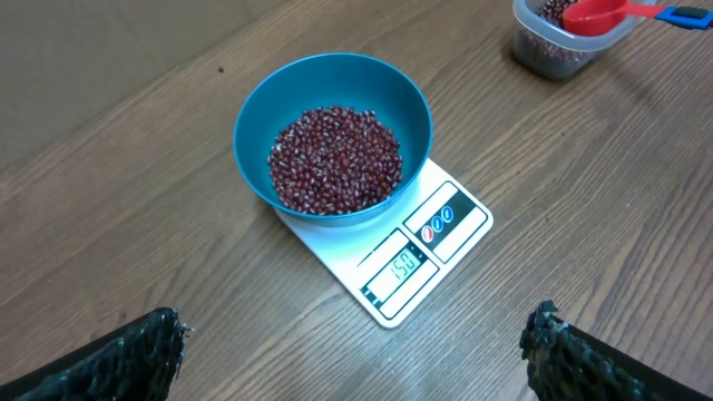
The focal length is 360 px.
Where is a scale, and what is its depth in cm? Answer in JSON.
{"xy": [390, 255], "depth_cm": 33.6}
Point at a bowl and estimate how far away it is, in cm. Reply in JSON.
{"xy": [348, 79], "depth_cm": 35.5}
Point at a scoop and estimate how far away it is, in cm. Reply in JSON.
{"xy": [593, 17], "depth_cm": 39.7}
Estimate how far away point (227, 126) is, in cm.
43.7
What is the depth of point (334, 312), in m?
0.336
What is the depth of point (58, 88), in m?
0.411
